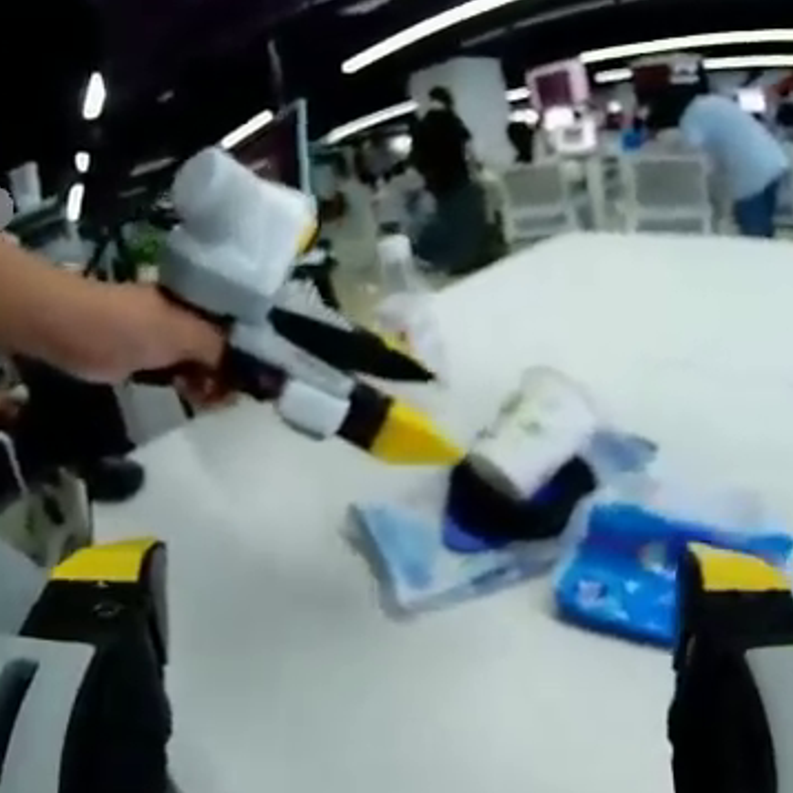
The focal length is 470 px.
If a horizontal line swept up the image from its bottom edge, which would it touch first, the paper cup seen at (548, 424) or the blue tissue pack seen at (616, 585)?
Answer: the blue tissue pack
Cutting the print down the middle and keeping only the right piece, would you still have most of the blue tissue pack?
Answer: yes
With x increasing rightward, is the step dx from the image centre to the blue tissue pack positive?
Answer: yes
